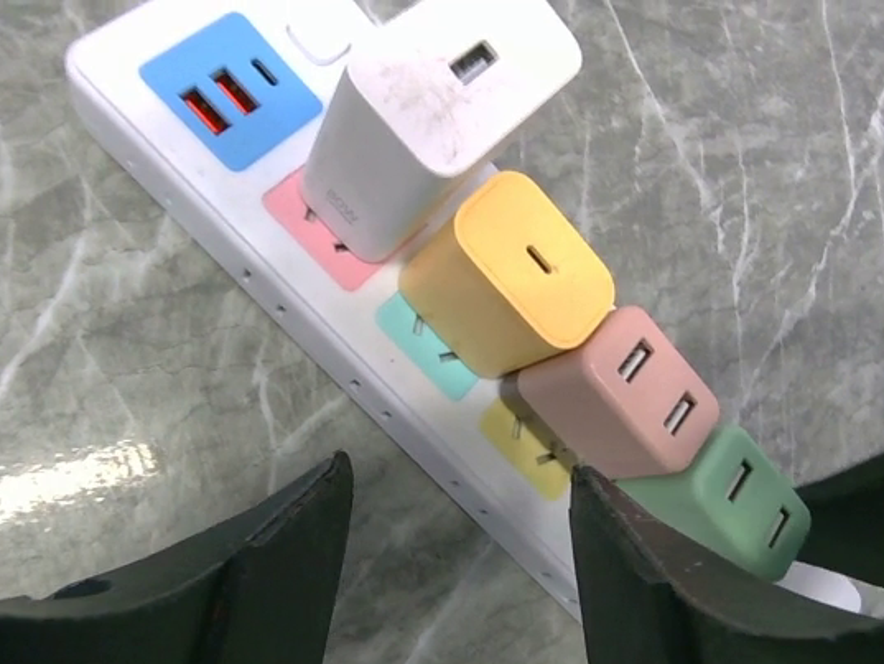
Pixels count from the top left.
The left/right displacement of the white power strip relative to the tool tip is 7 centimeters to the left.
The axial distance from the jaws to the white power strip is 7 centimeters.
